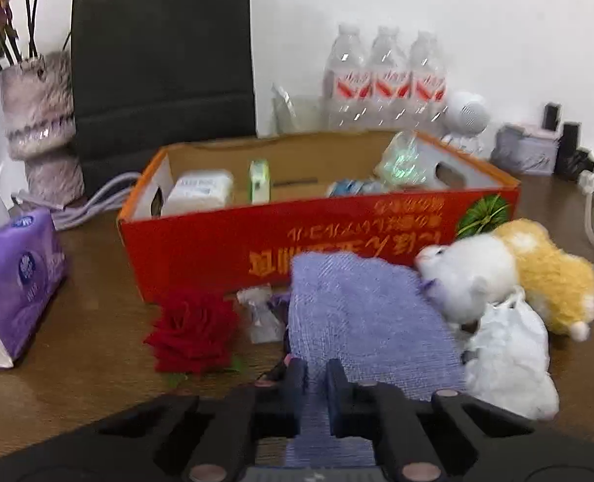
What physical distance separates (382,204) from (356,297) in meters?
0.087

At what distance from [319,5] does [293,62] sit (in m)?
0.106

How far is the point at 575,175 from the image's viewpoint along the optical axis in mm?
528

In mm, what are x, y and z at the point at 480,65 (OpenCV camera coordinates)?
(318, -322, 538)

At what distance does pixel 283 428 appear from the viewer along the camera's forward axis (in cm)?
8.7

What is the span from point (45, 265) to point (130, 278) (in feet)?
0.268

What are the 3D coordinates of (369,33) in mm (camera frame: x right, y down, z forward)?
(109, -333, 507)

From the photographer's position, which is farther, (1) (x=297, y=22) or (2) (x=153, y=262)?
(1) (x=297, y=22)

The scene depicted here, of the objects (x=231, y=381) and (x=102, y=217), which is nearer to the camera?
(x=231, y=381)

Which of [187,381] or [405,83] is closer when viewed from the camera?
[187,381]

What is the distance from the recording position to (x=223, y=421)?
75 mm

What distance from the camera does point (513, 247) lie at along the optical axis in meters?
0.219

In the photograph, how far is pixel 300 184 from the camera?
46.6cm

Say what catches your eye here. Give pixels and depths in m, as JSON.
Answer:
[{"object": "purple knitted cloth", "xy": [362, 321], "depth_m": 0.182}]

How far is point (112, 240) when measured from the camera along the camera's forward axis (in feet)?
1.176

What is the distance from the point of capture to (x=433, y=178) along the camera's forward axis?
41.1cm

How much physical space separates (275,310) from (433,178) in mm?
274

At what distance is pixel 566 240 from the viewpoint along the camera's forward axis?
0.335m
